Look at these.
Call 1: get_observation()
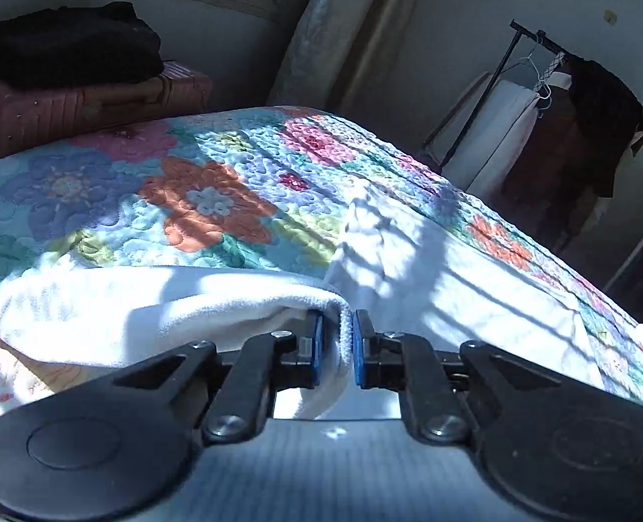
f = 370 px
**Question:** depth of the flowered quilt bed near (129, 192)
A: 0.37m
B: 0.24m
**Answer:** A

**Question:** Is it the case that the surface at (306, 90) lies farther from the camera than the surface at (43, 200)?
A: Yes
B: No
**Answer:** A

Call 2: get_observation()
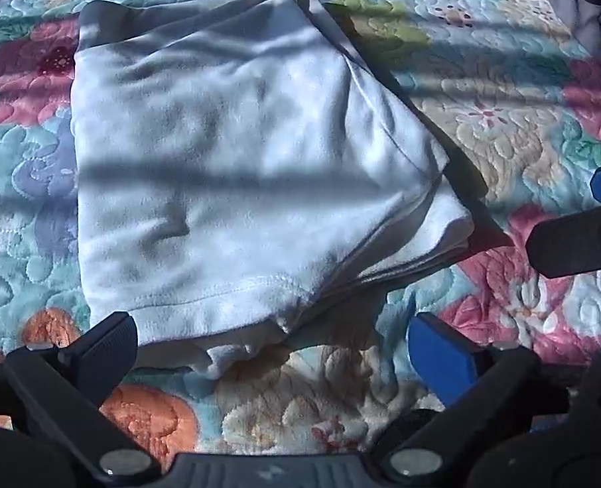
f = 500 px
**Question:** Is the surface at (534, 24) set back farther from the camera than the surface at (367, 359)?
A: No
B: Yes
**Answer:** B

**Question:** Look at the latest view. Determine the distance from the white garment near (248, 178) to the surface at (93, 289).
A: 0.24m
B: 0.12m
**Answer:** B

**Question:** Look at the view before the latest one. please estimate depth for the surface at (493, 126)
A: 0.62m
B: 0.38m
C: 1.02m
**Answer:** C

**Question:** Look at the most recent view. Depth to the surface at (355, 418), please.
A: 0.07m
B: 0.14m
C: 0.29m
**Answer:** C

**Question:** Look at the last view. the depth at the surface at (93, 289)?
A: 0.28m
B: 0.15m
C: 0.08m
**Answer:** A

